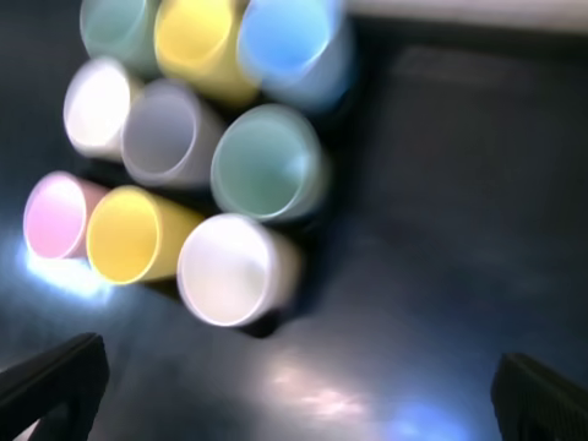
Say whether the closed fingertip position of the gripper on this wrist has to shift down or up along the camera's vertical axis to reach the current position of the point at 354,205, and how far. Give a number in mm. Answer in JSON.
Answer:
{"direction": "up", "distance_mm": 44}

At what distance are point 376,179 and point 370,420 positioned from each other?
0.192 metres

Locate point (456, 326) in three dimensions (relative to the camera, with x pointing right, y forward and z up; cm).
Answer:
(12.2, 29.7, -8.0)

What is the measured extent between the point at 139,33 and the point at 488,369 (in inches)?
15.09

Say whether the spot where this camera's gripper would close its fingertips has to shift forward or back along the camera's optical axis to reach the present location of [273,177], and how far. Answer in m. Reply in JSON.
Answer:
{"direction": "forward", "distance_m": 0.208}

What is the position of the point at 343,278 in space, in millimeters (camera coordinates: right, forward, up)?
(41, 333, -49)

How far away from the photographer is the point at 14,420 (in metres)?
0.067

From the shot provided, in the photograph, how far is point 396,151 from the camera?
32.9 centimetres

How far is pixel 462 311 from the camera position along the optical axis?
29.7 centimetres

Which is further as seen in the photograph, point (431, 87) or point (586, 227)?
point (431, 87)

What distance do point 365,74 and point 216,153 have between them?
147mm

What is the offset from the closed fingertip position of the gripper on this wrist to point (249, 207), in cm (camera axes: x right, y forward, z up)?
(-3.3, 18.3, 4.0)

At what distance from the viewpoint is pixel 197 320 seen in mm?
381

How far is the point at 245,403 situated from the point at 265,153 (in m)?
0.219

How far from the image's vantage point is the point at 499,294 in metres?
0.289

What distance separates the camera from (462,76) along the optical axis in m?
0.316

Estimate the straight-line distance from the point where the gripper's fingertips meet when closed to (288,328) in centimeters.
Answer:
25.4

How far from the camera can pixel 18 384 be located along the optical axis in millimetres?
73

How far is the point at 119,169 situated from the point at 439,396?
371 mm

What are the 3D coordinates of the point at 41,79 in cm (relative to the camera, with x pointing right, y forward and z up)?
(-32.4, 51.7, 18.1)

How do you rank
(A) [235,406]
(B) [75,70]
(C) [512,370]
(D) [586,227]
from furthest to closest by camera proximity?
(B) [75,70]
(A) [235,406]
(D) [586,227]
(C) [512,370]

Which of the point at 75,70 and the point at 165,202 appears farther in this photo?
the point at 75,70

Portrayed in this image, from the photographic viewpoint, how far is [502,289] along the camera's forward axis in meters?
0.289

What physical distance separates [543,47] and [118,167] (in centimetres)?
39.8

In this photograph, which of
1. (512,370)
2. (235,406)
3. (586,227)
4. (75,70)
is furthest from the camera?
(75,70)

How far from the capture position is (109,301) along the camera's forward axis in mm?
426

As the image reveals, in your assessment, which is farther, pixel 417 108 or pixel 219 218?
pixel 417 108
